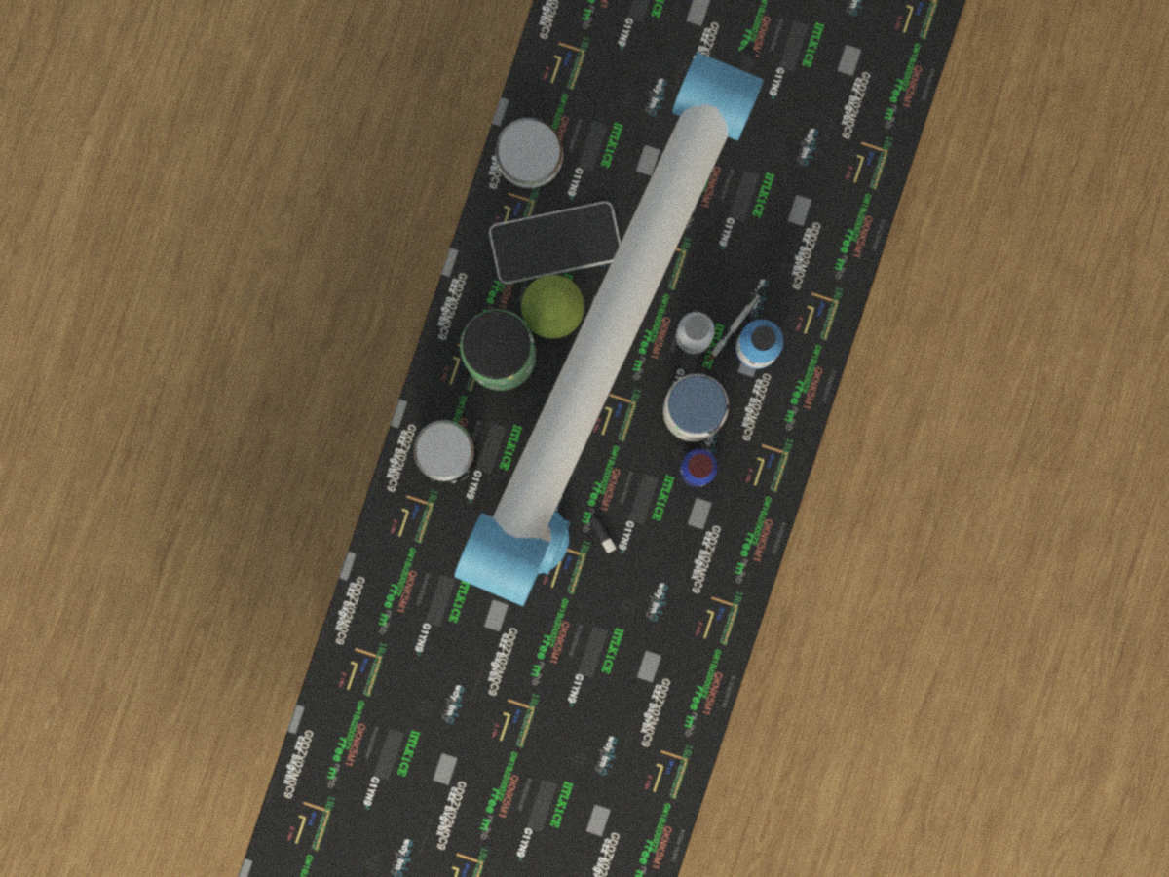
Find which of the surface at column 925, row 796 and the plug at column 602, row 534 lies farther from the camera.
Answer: surface at column 925, row 796
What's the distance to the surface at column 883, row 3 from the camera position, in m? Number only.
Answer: 3.44
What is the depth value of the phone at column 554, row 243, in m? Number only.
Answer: 3.42
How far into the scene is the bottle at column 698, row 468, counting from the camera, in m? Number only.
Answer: 3.31
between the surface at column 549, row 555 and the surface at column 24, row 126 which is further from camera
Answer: surface at column 24, row 126
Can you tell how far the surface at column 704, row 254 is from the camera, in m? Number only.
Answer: 3.42
